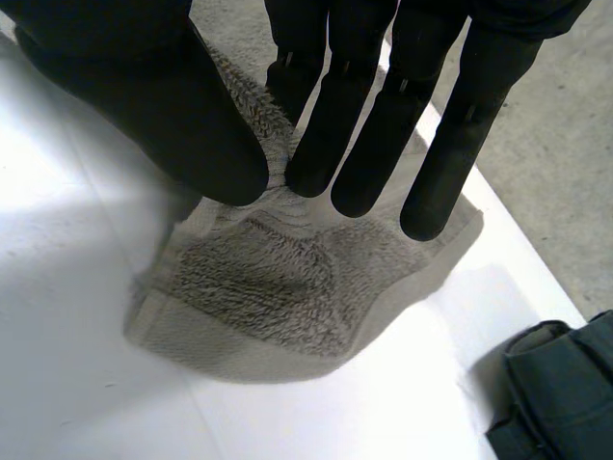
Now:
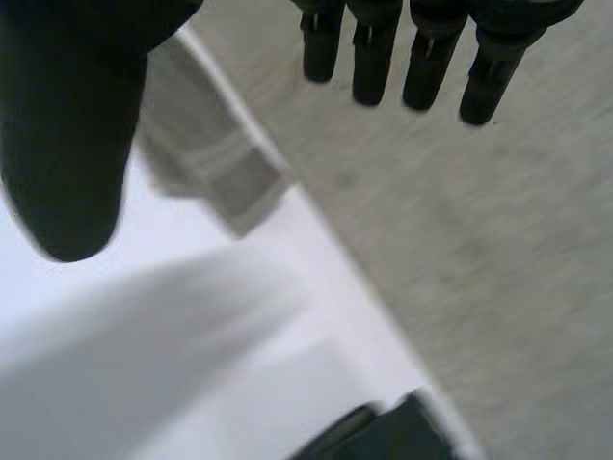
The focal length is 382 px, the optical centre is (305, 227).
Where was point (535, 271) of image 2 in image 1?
out of view
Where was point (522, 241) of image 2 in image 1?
out of view
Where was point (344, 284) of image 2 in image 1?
[497, 216]
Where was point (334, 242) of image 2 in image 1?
[482, 176]
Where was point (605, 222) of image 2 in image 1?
out of view
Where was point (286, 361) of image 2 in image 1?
[468, 271]
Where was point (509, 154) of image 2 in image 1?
out of view
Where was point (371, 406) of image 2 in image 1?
[556, 323]
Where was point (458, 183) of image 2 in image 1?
out of view
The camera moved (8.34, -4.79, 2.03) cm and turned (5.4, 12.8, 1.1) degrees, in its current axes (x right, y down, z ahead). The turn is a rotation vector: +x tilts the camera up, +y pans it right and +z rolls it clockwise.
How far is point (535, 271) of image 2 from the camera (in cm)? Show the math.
Same point in image 1: out of view, so can't triangulate
Estimated depth ~ 48.8 cm
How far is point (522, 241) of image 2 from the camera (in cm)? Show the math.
Same point in image 1: out of view, so can't triangulate
Estimated depth ~ 48.9 cm
